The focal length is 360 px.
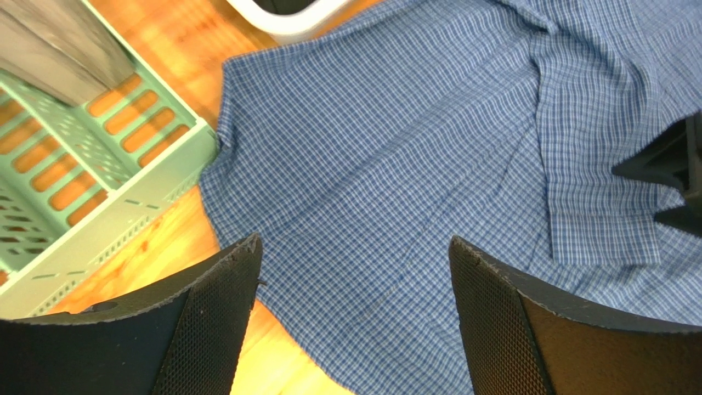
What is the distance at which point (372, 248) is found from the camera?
1.177 feet

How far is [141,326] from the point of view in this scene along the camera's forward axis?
6.7 centimetres

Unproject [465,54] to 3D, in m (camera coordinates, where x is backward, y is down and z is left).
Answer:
(-0.399, -0.165, -0.123)

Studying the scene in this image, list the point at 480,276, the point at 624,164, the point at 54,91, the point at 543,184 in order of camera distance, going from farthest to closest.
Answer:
the point at 543,184 → the point at 624,164 → the point at 54,91 → the point at 480,276

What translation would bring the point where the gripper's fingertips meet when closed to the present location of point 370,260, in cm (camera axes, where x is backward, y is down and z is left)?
(-20.7, 4.0, -1.5)

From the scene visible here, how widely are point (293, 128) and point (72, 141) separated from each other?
0.597 ft

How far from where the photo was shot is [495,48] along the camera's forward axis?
1.329 ft

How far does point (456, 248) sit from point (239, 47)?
0.33 metres

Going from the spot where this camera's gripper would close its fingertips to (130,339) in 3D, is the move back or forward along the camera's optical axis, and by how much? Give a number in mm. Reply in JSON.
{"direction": "back", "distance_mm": 85}

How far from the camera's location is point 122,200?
0.26 meters

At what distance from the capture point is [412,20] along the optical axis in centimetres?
39.5

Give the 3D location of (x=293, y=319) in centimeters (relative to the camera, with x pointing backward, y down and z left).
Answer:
(-34.0, 11.4, 6.0)

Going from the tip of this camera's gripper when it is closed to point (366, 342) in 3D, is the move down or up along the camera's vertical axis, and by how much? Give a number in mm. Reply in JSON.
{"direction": "down", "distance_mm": 119}

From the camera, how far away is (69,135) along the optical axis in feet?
0.90

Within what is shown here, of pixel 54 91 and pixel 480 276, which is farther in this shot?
pixel 54 91

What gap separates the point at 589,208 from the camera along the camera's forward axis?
1.294 feet

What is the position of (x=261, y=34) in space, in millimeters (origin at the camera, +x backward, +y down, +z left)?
(-372, -174, 99)

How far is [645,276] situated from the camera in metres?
0.39

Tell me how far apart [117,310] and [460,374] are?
1.167 ft

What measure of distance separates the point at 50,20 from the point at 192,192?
0.16 metres

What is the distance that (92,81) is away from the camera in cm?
31.6

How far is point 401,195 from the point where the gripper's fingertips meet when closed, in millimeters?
225

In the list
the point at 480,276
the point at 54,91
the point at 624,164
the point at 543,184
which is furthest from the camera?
the point at 543,184

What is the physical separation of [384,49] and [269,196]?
202 mm

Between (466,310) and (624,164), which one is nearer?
(466,310)

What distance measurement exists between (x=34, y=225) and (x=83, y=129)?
3.60 inches

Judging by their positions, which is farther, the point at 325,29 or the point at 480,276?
the point at 325,29
